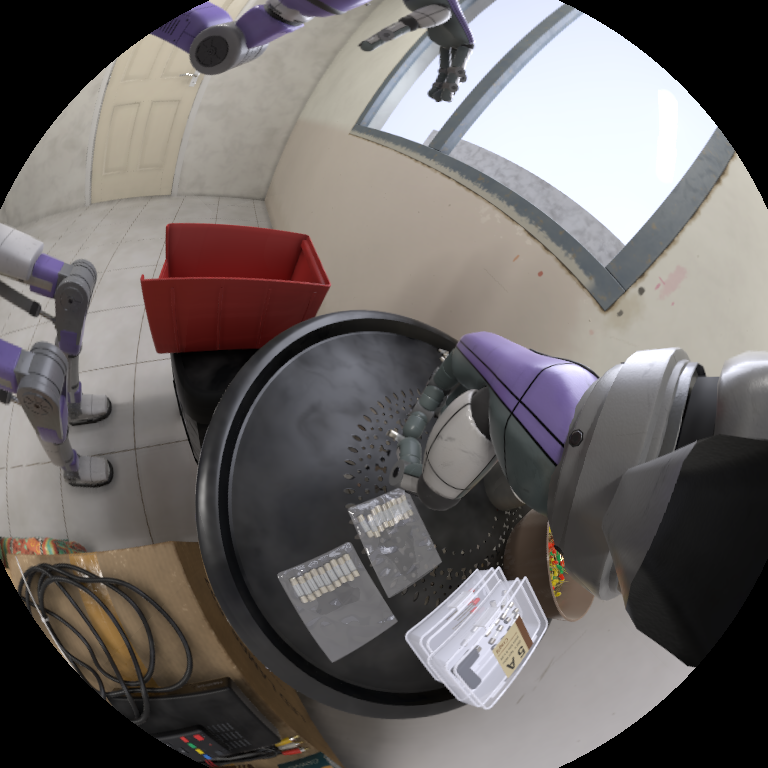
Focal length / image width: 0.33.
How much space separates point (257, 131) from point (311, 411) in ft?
7.48

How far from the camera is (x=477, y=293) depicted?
45.8 cm

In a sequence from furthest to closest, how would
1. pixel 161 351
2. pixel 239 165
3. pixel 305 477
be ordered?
pixel 239 165
pixel 161 351
pixel 305 477

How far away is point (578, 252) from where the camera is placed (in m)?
0.29

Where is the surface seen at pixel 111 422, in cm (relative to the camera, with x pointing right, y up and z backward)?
(-80.3, -11.3, -43.1)

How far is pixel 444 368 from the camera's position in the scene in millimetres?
154

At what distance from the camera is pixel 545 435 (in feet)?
0.17

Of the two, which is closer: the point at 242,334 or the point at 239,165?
the point at 242,334

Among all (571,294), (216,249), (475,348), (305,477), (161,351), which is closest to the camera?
(475,348)

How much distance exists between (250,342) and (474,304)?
40.9cm

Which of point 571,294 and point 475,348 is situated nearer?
point 475,348

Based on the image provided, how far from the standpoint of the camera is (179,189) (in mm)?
1102

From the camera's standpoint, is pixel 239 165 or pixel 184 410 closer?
pixel 184 410

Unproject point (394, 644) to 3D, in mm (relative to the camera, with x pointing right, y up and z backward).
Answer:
(8, -200, -121)

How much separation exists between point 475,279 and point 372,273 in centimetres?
33.8

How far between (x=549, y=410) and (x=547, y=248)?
17.21 inches

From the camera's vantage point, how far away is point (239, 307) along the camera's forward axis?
26.2 cm

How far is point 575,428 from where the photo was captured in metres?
0.04

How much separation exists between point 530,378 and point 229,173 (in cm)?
240.7

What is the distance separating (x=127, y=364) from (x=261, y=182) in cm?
187.4

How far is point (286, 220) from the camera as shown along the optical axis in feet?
3.96

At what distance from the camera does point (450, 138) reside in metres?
0.41

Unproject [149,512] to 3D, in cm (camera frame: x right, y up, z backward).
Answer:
(-60.6, -33.2, -39.4)
